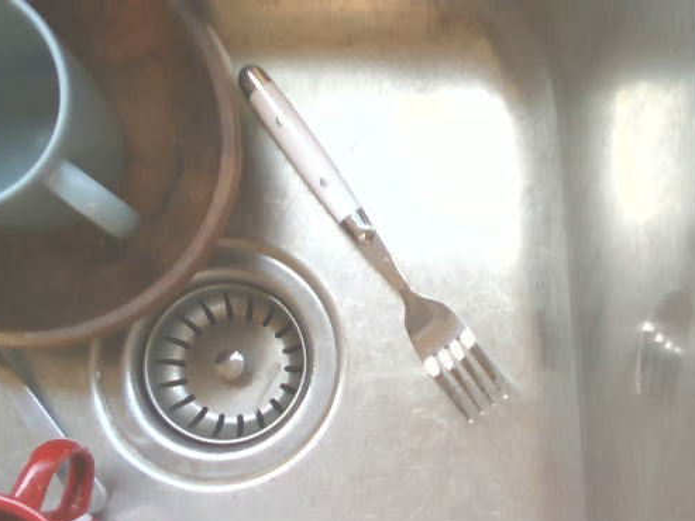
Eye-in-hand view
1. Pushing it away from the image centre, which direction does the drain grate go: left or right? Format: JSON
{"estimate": "left"}
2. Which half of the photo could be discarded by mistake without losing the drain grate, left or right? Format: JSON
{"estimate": "right"}
